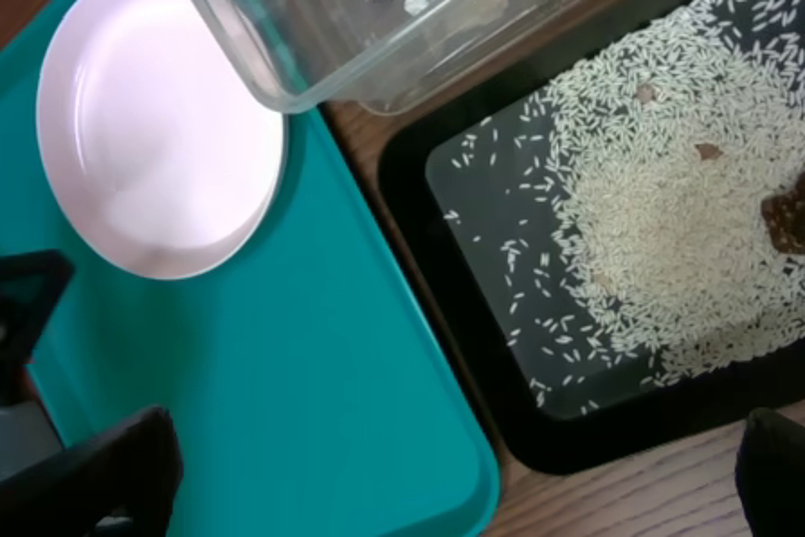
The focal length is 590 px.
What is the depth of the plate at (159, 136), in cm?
37.2
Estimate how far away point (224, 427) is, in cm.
38.9
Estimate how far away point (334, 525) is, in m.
0.372
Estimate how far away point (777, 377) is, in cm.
28.0
